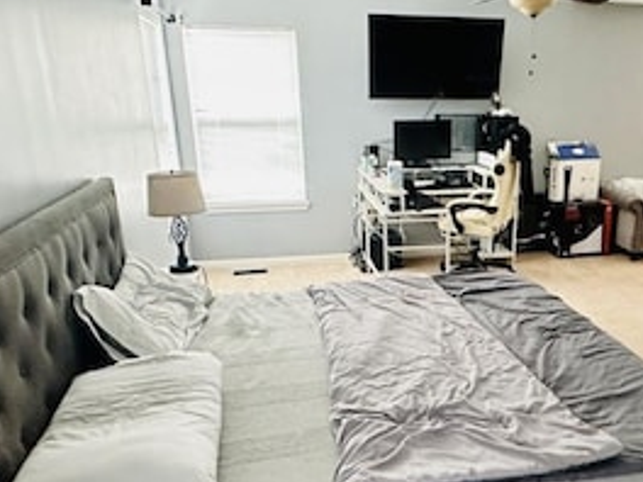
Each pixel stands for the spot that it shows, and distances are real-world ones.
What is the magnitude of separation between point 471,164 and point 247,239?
2.06 m

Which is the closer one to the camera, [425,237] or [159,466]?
[159,466]

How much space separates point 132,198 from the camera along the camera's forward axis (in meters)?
3.79

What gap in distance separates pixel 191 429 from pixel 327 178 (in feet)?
13.6

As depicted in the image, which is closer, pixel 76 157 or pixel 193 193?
pixel 76 157

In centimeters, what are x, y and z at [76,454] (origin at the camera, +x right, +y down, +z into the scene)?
(-55, 51, 161)

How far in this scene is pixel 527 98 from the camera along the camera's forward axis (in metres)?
5.79

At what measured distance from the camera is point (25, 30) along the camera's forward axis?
2.38 meters

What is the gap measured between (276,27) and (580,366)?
4.12 m

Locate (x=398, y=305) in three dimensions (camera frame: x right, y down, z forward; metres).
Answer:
(0.36, 0.30, 2.77)

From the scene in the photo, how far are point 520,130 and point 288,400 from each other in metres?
4.15

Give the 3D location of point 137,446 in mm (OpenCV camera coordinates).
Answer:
(-413, 502, 1599)

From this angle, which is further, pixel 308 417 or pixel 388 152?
pixel 388 152

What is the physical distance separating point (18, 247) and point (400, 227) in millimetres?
3784

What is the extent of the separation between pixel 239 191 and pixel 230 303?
9.45 feet

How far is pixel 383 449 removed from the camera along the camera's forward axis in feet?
5.40

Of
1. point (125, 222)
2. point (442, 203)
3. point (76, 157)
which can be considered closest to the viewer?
point (76, 157)

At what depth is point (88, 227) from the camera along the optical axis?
2.59m

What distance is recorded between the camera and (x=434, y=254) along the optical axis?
581cm

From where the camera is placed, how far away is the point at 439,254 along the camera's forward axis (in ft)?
18.8

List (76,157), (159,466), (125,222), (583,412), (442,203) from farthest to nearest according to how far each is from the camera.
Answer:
1. (442,203)
2. (125,222)
3. (76,157)
4. (583,412)
5. (159,466)

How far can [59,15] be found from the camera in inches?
108

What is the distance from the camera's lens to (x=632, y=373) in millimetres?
1990
